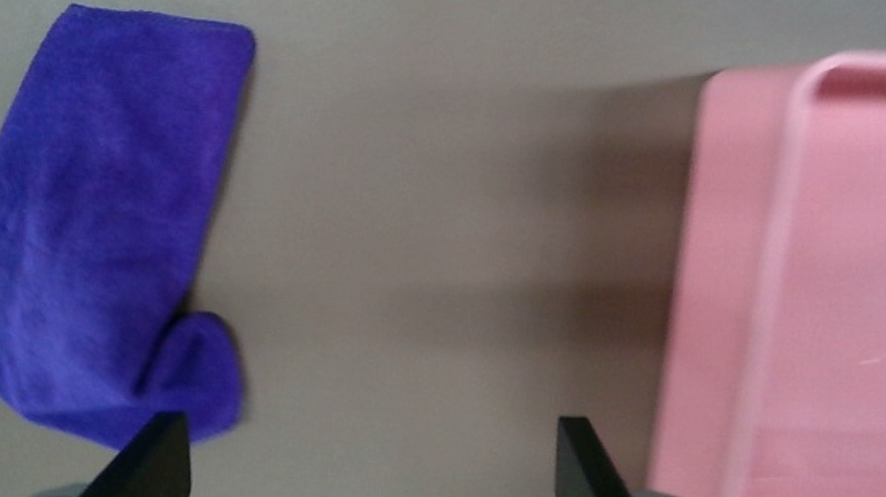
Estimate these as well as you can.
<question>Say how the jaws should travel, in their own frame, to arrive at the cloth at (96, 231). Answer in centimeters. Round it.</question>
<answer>It's 15 centimetres left, 3 centimetres up and 16 centimetres forward in the gripper's frame.</answer>
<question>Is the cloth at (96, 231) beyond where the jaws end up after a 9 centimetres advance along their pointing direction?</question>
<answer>yes</answer>
